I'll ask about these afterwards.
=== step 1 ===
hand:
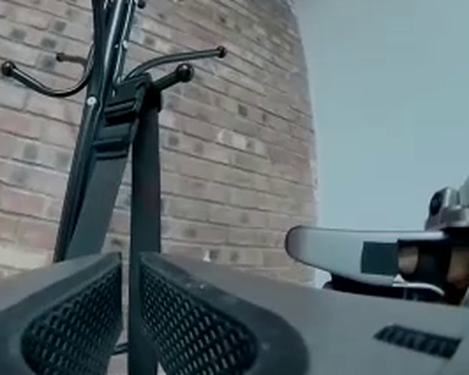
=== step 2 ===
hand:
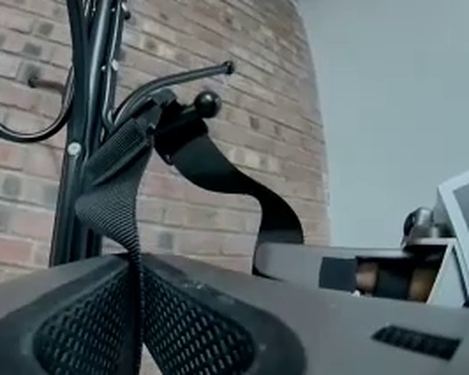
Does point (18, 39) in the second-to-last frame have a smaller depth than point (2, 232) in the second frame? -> No
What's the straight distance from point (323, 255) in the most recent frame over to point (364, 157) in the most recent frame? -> 0.956 metres
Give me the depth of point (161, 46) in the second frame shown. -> 0.615 metres
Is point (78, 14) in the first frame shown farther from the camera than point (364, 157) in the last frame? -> No
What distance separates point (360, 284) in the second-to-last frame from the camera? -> 0.184 metres
